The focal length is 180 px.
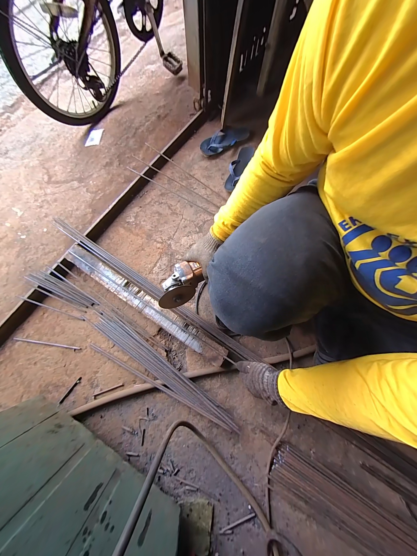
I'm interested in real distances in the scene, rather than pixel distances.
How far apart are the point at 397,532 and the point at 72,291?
1.135m

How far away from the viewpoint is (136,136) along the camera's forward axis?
2.729 feet

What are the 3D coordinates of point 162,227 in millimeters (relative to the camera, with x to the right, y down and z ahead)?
(-175, -193, 696)

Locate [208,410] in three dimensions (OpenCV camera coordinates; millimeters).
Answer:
(-1, 380, 518)

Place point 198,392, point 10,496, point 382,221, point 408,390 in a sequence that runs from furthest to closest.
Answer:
1. point 198,392
2. point 10,496
3. point 408,390
4. point 382,221

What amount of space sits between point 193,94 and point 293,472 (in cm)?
150.4

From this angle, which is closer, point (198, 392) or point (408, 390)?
point (408, 390)

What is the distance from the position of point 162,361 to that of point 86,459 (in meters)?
0.257

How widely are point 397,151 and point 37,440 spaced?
73.4 centimetres

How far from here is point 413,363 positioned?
0.737 ft

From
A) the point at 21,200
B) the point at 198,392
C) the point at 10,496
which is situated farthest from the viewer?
the point at 21,200

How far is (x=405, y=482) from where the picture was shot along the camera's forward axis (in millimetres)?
485

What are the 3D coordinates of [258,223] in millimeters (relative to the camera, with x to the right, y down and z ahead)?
(65, -72, 237)

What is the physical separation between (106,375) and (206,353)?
327 millimetres

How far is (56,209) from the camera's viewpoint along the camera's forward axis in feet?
2.440

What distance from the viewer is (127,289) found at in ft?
1.930

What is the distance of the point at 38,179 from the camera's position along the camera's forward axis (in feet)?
2.734

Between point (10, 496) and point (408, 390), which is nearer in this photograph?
point (408, 390)

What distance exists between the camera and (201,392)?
53.5cm

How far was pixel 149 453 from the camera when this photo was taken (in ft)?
1.720

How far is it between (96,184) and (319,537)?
4.380ft

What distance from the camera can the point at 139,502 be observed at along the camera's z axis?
26.9 cm

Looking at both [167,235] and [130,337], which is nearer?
[130,337]
